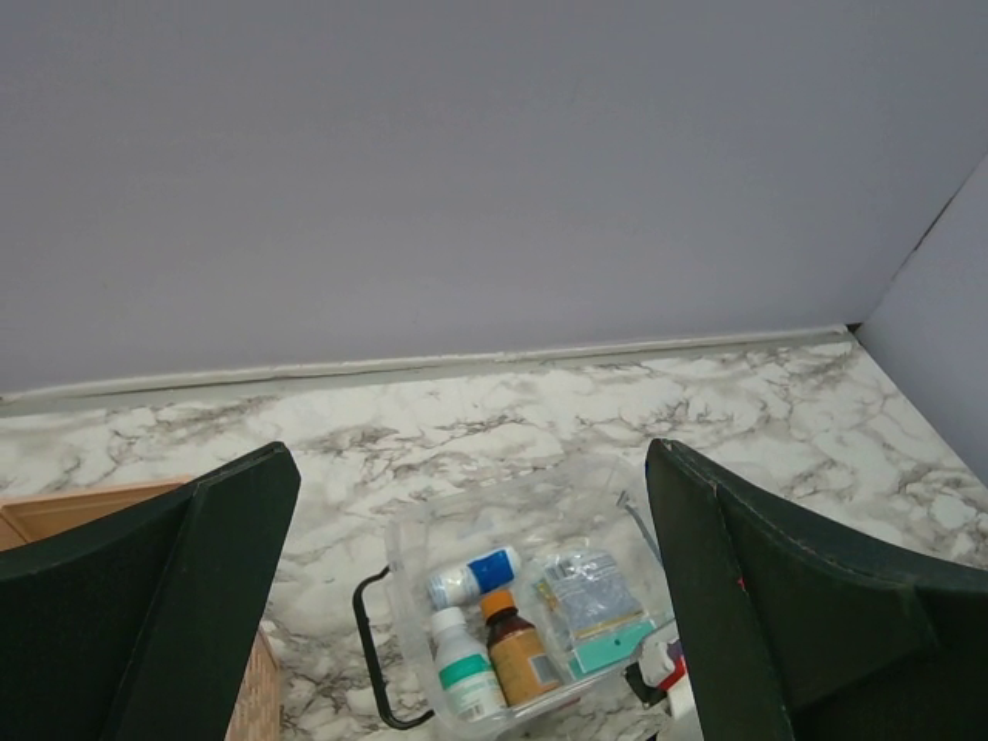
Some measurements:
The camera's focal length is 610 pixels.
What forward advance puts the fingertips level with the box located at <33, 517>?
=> The box located at <33, 517>: 4.8 centimetres.
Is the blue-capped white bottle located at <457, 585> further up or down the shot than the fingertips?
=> In the shot, the blue-capped white bottle located at <457, 585> appears further down.
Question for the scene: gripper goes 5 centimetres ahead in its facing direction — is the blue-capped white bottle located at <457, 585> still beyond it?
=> Yes.
